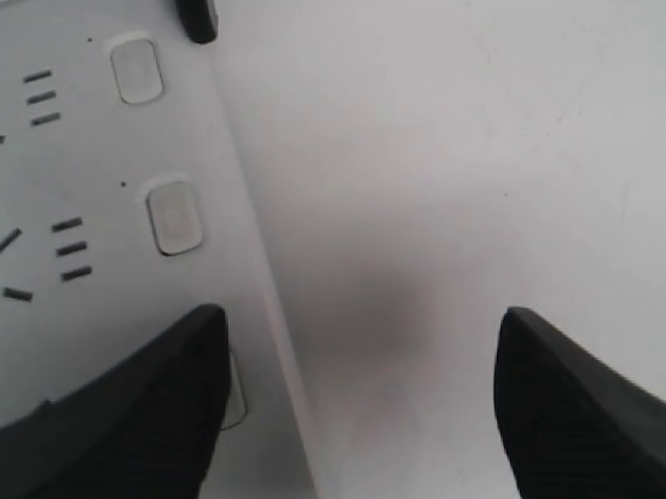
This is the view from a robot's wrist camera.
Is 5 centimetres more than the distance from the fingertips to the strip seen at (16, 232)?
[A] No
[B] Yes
[A]
